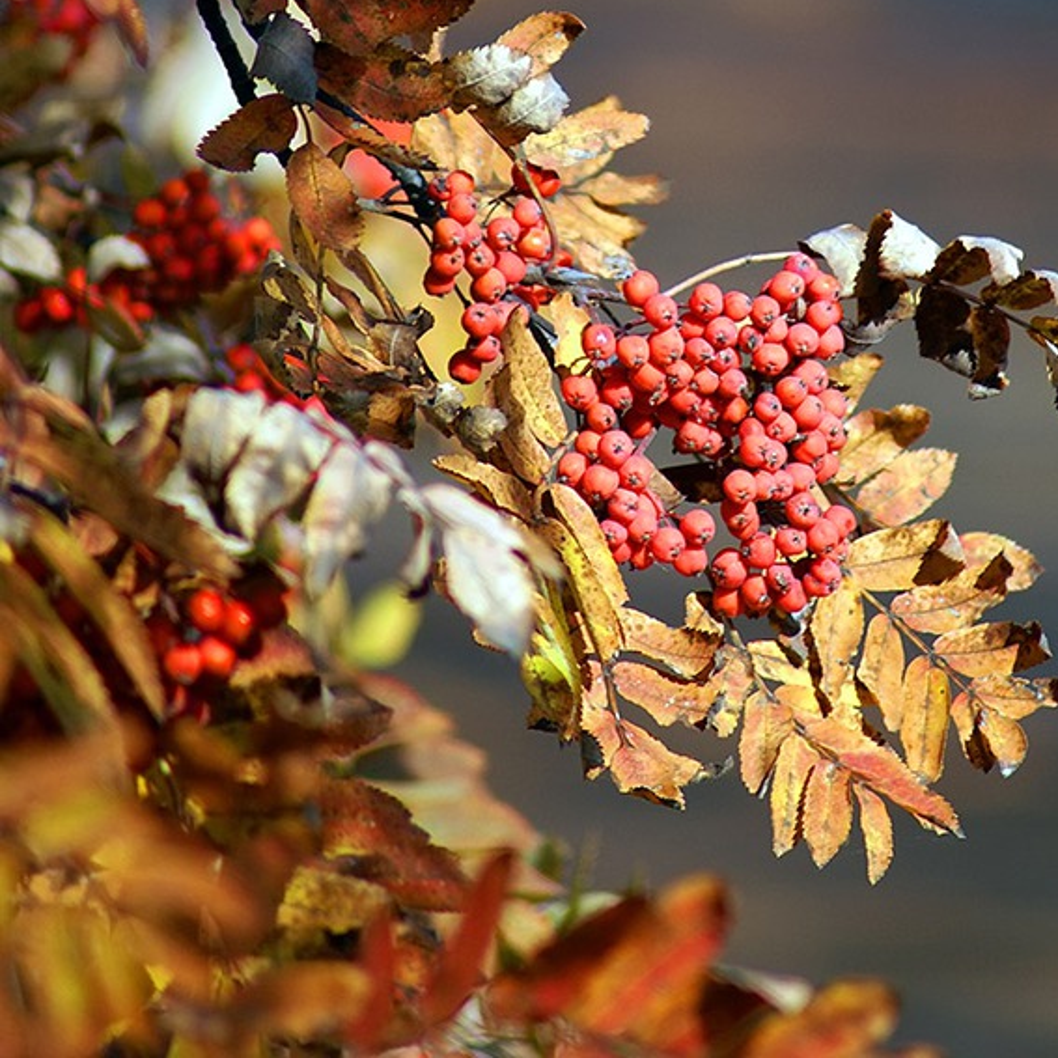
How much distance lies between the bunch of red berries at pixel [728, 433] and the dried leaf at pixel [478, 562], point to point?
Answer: about 14.4 centimeters
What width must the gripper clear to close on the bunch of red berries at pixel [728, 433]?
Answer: about 7.5 centimeters
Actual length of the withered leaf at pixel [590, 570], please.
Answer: about 4.4 centimeters
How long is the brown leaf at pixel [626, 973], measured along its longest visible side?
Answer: about 5.0 centimeters
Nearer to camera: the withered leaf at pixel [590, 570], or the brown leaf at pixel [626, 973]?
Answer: the brown leaf
